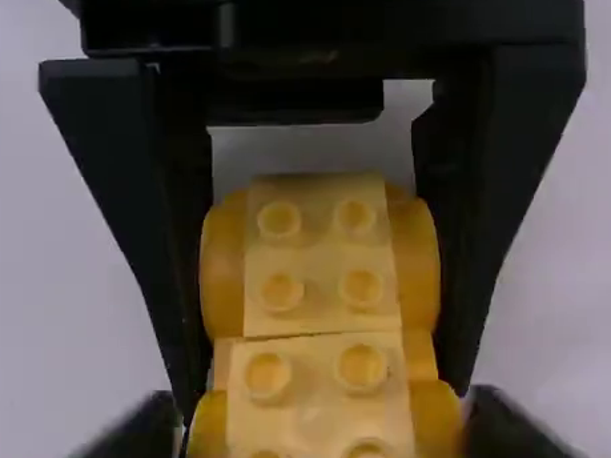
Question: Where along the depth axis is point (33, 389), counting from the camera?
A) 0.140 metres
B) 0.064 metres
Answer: A) 0.140 metres

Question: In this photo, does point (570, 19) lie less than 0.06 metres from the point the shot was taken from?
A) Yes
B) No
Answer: B) No

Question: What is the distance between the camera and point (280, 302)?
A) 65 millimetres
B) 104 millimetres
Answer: B) 104 millimetres

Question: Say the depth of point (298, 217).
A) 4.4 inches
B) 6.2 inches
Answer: A) 4.4 inches

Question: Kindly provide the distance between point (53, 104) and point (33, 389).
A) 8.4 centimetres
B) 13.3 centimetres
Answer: A) 8.4 centimetres

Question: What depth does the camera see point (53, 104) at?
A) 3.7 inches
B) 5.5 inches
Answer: A) 3.7 inches

